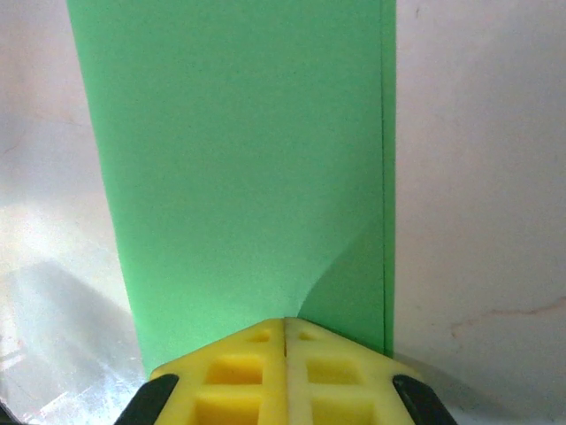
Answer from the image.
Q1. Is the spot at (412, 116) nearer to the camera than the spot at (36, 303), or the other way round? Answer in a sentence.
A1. Weighing the spot at (36, 303) against the spot at (412, 116) for camera distance, the nearer is the spot at (412, 116).

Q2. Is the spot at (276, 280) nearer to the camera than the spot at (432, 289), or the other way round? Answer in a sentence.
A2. Weighing the spot at (432, 289) against the spot at (276, 280) for camera distance, the nearer is the spot at (432, 289).

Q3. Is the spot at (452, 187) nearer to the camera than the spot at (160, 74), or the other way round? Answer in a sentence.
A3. Weighing the spot at (160, 74) against the spot at (452, 187) for camera distance, the nearer is the spot at (452, 187).

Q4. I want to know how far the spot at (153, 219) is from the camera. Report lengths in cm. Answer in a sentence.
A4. The spot at (153, 219) has a depth from the camera of 11.6 centimetres.

